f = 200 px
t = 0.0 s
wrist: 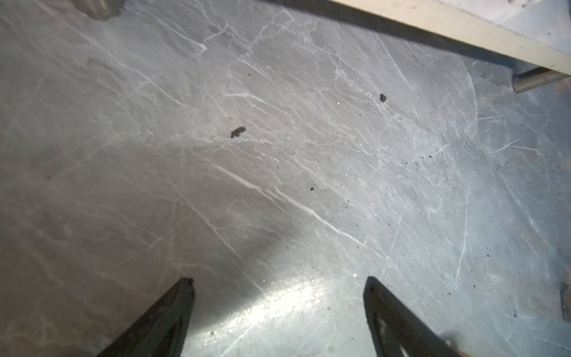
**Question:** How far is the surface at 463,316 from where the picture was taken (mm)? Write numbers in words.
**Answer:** One hundred ninety-five millimetres.

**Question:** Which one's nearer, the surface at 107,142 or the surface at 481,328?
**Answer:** The surface at 107,142.

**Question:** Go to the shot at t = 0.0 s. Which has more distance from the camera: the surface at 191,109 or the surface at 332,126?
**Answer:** The surface at 332,126.

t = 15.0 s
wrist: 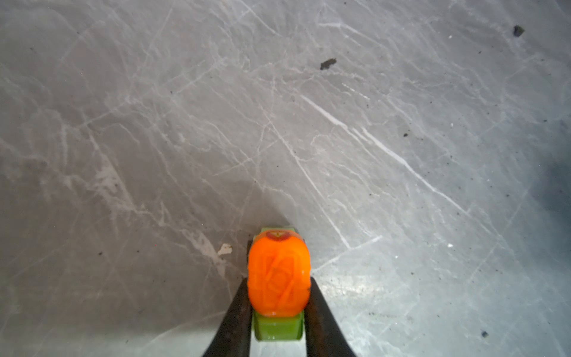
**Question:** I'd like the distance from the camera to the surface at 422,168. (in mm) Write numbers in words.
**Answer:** One hundred twenty-three millimetres.

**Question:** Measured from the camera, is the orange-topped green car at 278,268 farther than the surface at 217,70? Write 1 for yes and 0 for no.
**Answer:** 0

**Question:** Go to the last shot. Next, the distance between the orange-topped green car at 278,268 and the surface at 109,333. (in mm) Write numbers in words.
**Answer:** One hundred one millimetres.

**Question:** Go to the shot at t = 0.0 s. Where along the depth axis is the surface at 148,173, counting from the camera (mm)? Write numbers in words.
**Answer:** One hundred five millimetres.

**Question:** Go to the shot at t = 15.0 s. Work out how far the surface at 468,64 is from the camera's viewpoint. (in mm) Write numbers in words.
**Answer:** One hundred twenty-seven millimetres.

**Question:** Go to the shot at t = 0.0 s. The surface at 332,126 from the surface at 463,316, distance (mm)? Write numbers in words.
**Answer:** Two hundred twenty millimetres.

